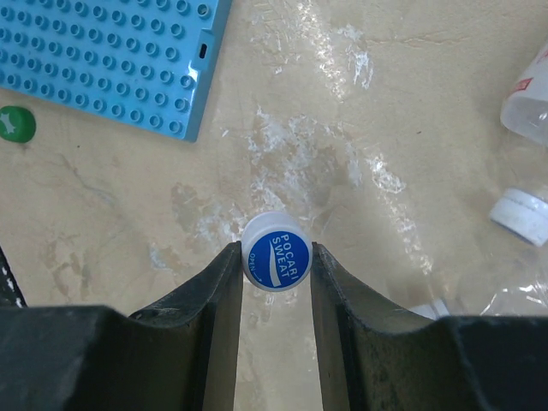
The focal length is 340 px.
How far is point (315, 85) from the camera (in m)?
0.23
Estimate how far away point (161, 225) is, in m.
0.27
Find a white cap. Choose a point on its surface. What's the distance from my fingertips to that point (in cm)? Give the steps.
Where the fingertips would meet: at (277, 251), depth ≈ 14.9 cm
White cap: at (276, 248), depth ≈ 13.1 cm
Ahead = object depth - fingertip depth = 13.1 - 14.9 = -1.8 cm
Right of the fingertips ≈ 0.0 cm
Down from the fingertips ≈ -0.3 cm
Distance = √(ahead² + right² + down²) = √((-1.8)² + 0.0² + (-0.3)²) = 1.8 cm
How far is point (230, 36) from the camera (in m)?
0.24
